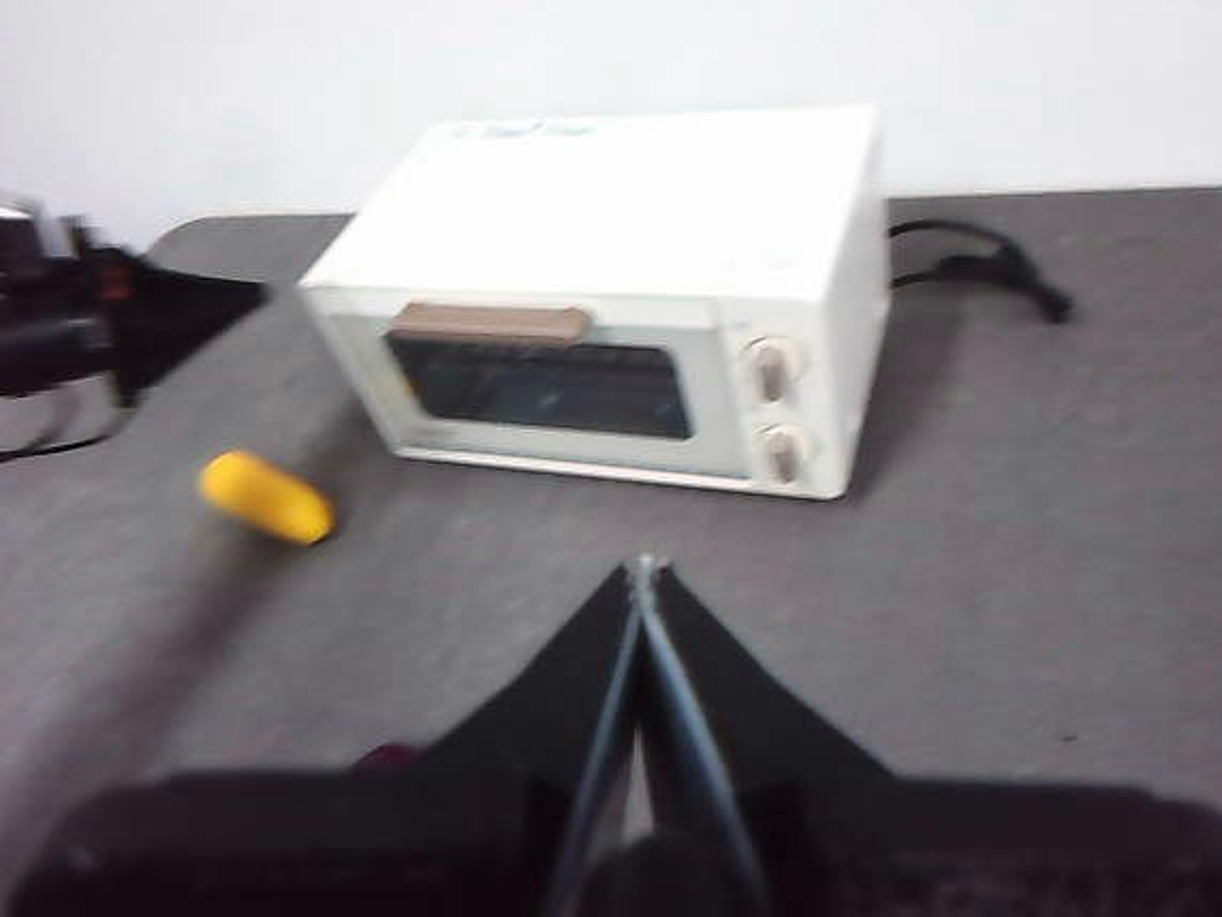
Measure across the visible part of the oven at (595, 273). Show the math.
Real size ≈ 27.0 cm
Edges: (589, 118), (604, 477)
Size in the image = √((604 − 589)² + (477 − 118)²) = 359 px
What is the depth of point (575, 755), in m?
0.081
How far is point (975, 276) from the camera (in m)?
0.818
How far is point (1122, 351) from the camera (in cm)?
73.0
